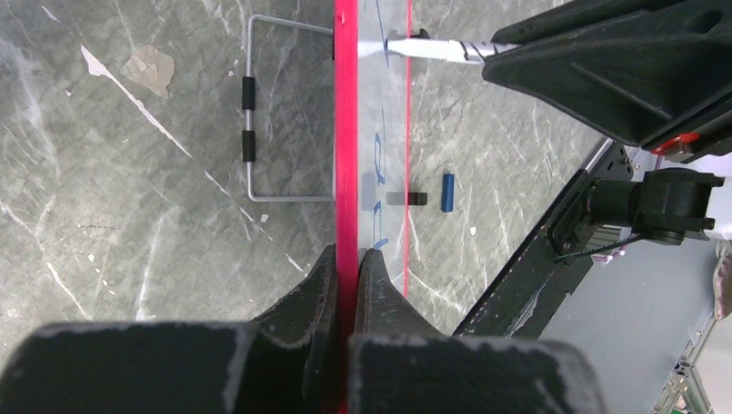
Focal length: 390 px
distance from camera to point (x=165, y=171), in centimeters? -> Around 30 cm.
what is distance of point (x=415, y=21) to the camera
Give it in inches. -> Around 16 in.
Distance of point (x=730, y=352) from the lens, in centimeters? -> Around 80 cm.
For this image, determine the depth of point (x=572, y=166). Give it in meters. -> Around 0.54 m.
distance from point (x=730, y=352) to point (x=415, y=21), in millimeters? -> Around 962 mm.
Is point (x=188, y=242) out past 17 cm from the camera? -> Yes.
